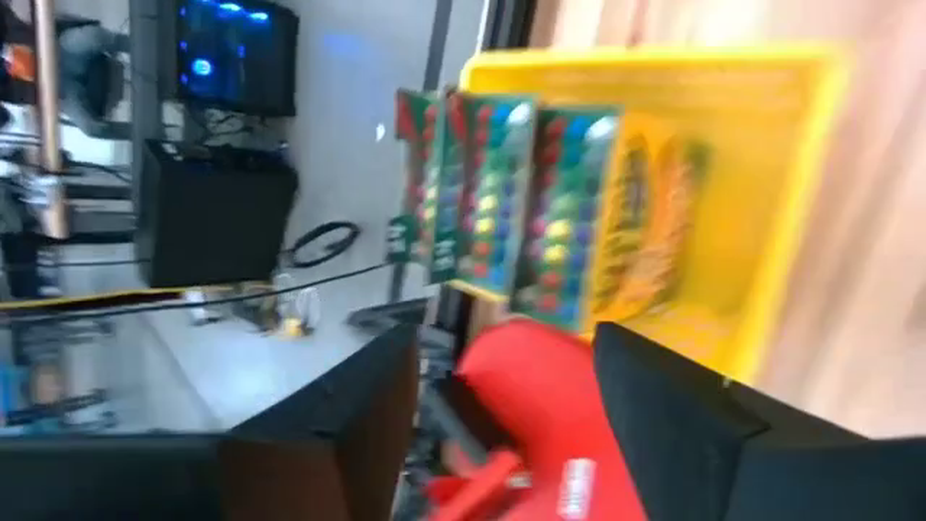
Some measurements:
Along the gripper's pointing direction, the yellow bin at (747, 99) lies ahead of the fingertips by 10.6 centimetres.
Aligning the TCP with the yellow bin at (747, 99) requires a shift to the right.
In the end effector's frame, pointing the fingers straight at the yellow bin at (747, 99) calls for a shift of 10.5 centimetres right and 5.4 centimetres up.
